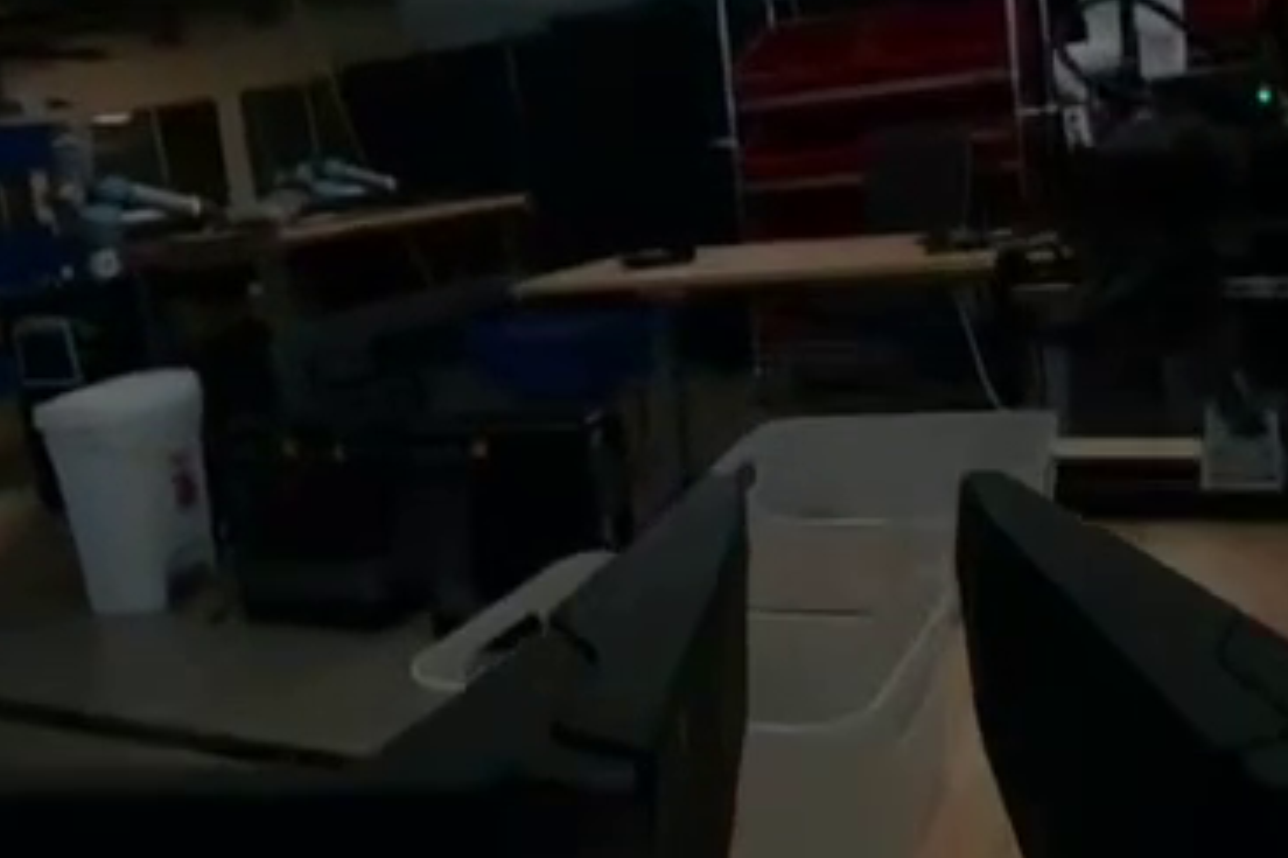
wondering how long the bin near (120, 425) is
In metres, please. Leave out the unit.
0.568
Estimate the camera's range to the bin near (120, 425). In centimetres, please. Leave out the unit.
299.4
